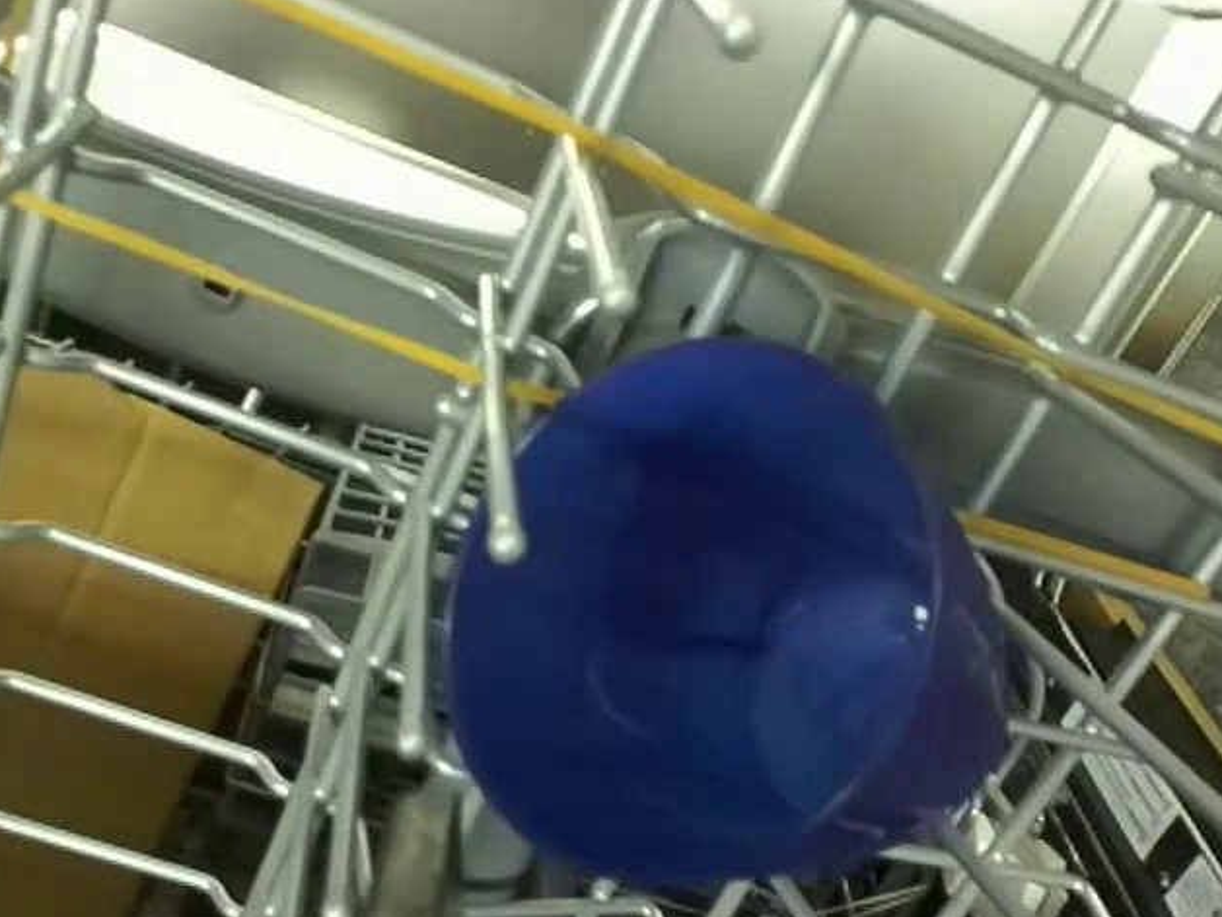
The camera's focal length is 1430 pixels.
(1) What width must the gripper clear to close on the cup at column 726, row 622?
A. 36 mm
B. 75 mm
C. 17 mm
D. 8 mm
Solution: B. 75 mm
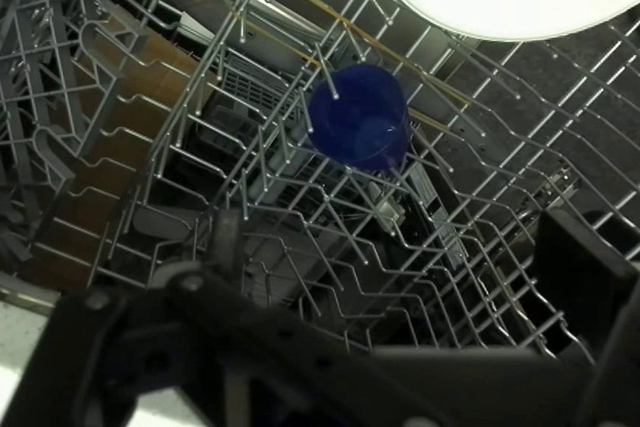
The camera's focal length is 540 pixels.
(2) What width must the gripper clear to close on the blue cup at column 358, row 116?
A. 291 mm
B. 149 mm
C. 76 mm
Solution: C. 76 mm
